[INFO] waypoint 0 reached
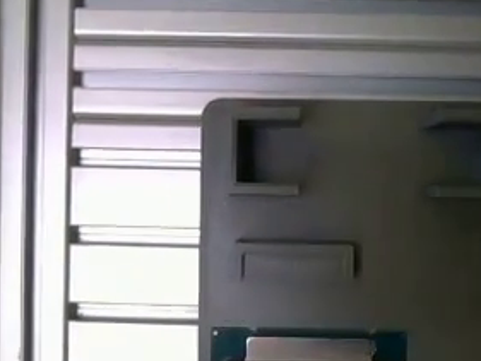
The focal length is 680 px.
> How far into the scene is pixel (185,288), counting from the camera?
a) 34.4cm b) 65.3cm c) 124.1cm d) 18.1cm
a
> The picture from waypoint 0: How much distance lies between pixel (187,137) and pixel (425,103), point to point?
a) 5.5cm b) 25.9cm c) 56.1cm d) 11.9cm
d
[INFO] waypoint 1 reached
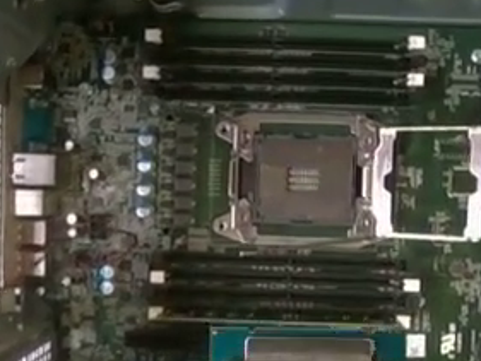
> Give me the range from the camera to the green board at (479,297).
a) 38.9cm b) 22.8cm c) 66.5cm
a
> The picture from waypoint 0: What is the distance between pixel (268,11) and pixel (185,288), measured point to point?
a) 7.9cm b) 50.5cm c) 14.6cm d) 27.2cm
c
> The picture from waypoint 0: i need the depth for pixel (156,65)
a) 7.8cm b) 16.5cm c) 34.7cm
c
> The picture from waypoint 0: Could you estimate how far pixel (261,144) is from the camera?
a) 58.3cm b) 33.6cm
b
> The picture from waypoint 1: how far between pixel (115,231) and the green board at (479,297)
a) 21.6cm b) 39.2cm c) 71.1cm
a
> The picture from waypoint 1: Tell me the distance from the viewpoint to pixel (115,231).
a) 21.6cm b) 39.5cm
b
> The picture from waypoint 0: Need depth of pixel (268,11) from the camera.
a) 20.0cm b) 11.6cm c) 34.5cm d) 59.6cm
c
